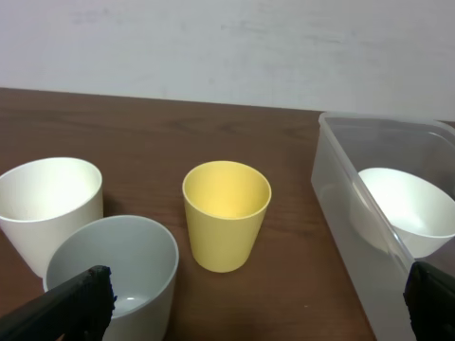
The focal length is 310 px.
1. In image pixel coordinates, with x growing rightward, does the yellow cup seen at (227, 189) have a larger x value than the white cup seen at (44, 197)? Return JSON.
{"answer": "yes"}
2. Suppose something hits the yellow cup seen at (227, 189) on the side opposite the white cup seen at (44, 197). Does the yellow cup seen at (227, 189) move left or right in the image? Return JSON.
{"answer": "left"}
